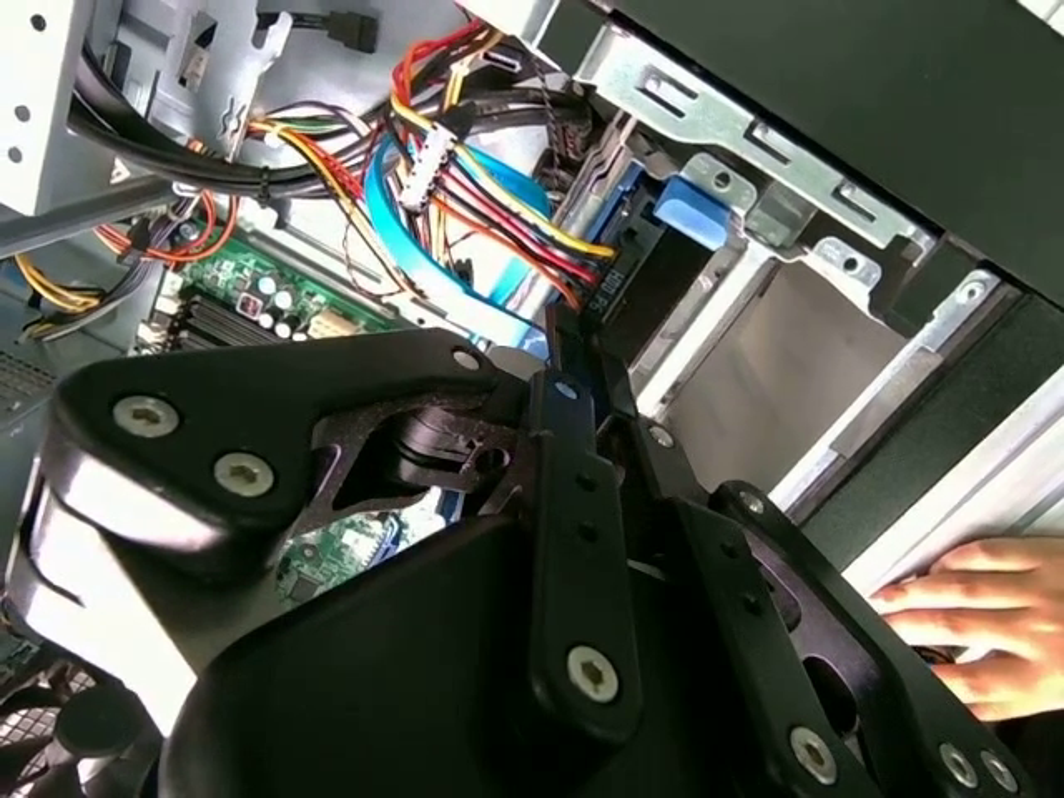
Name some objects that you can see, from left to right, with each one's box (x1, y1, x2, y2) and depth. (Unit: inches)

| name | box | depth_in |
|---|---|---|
| green circuit board | [181, 239, 396, 334] | 12.2 |
| green circuit board | [278, 514, 406, 607] | 15.2 |
| white cable connector | [399, 125, 459, 213] | 5.4 |

